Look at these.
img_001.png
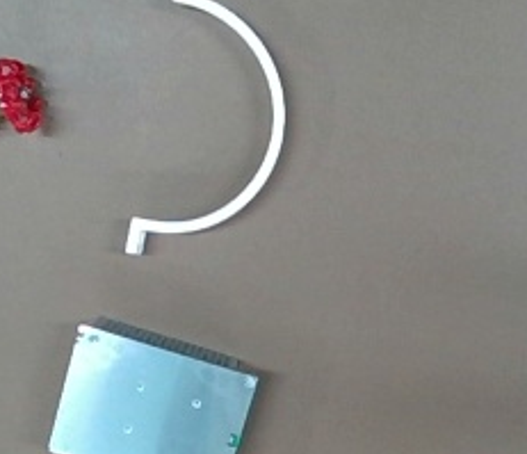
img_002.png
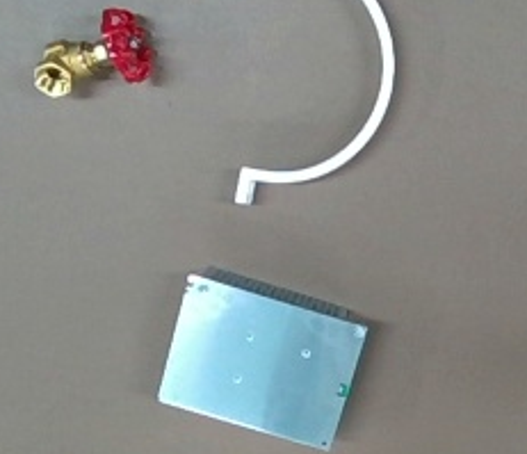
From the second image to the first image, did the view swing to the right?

yes

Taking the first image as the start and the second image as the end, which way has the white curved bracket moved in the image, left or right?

right

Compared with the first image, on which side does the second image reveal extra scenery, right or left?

left

